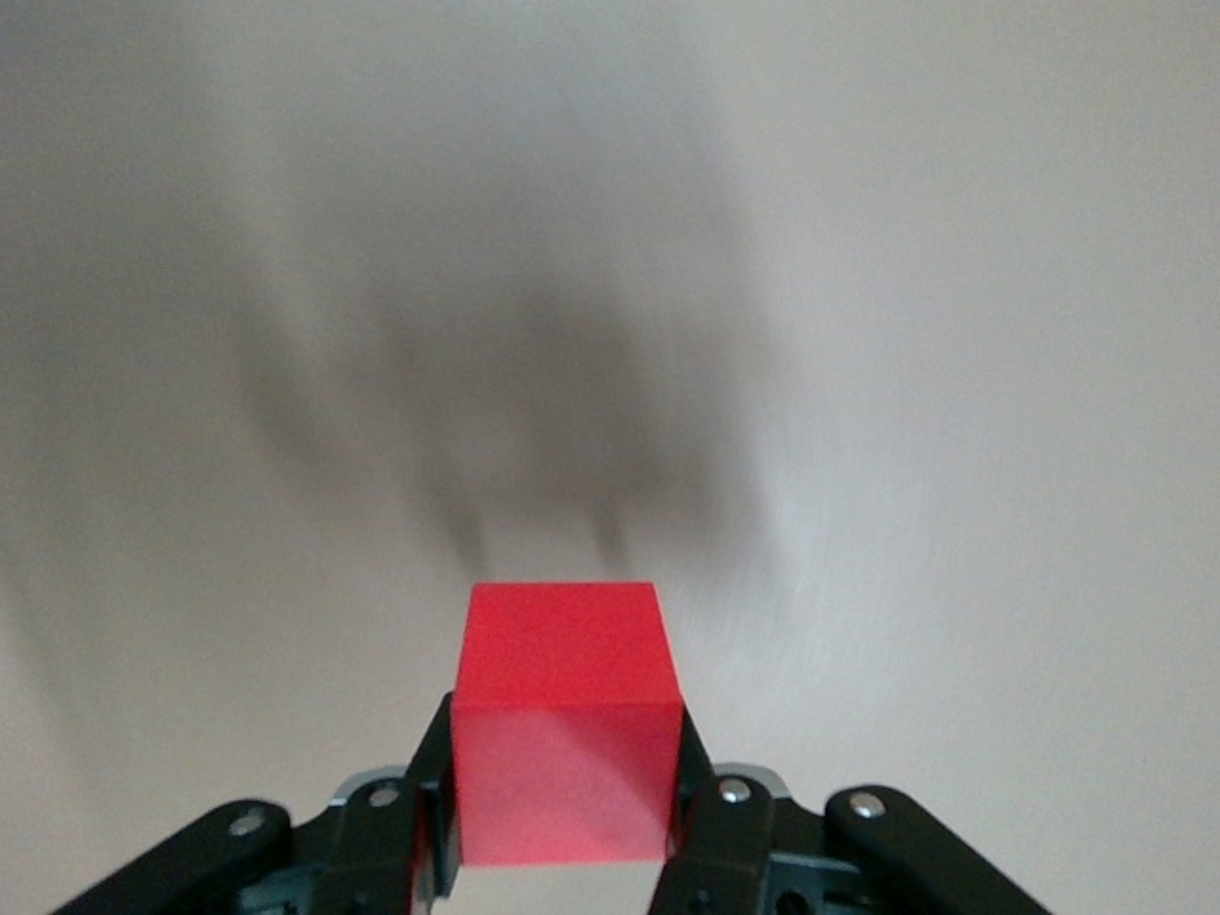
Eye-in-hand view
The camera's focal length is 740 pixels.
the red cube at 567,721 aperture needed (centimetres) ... 3.8
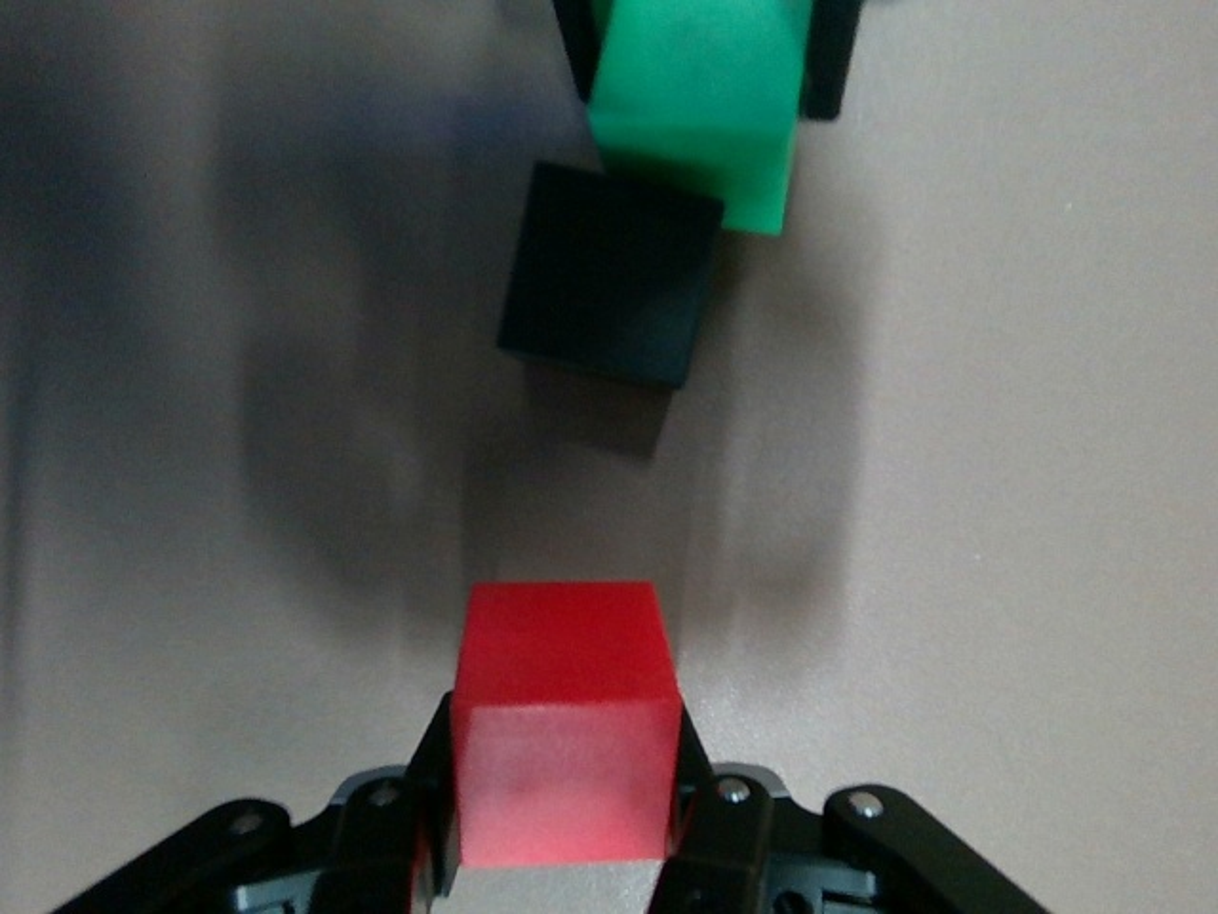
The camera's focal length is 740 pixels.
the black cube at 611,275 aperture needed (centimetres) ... 3.8
